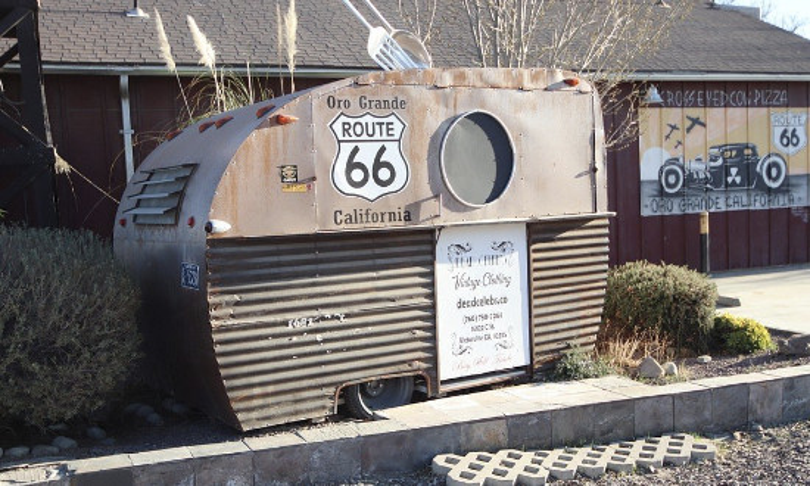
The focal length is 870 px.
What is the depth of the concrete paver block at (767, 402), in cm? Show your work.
Edge pixels: (765, 381), (765, 424)
Real size ≈ 34.4 cm
Size in the image = 424 - 381 = 43 px
Distance from the camera = focal length × real size / size in the image = 870 × 34.4 / 43 = 696.0 cm
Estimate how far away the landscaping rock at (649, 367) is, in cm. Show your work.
Edge pixels: (636, 370), (664, 370)
Real size ≈ 23.6 cm
Size in the image = 664 - 636 = 28 px
Distance from the camera = focal length × real size / size in the image = 870 × 23.6 / 28 = 733.3 cm
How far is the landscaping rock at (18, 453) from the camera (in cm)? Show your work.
Edge pixels: (4, 453), (29, 451)
Real size ≈ 17.0 cm
Size in the image = √((29 - 4)² + (453 - 451)²) = 25 px
Distance from the camera = focal length × real size / size in the image = 870 × 17.0 / 25 = 591.6 cm
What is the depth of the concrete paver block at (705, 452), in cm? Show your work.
Edge pixels: (690, 451), (717, 451)
Real size ≈ 18.8 cm
Size in the image = 717 - 690 = 27 px
Distance from the camera = focal length × real size / size in the image = 870 × 18.8 / 27 = 605.8 cm
